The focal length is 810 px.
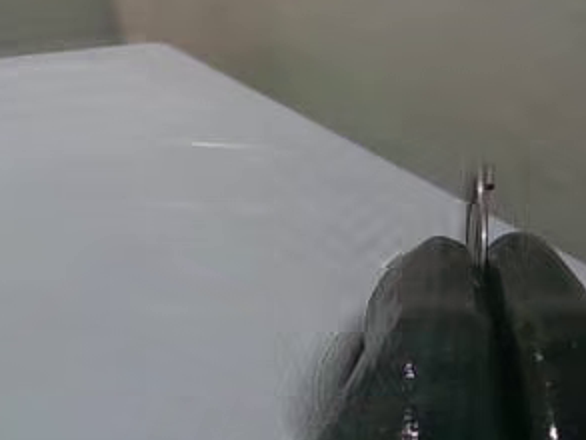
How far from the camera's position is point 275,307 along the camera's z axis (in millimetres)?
329

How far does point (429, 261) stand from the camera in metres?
0.086

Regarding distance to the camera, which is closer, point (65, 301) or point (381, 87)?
point (65, 301)

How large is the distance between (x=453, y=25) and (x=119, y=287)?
0.525m

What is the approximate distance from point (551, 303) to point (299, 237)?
0.322 m

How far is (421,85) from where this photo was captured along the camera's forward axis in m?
0.811

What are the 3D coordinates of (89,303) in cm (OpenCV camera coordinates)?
(-8.5, 3.5, 35.1)

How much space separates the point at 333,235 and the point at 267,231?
3.5cm

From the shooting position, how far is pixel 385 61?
0.840m

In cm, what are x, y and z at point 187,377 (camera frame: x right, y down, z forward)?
(-3.6, 5.5, 28.7)

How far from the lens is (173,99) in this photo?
0.799 meters

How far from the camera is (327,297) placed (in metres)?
0.331

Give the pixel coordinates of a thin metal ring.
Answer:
(477, 213)

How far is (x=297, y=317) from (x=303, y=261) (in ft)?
0.178

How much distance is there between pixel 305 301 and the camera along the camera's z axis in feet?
1.081

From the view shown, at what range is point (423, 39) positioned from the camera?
80.2 cm
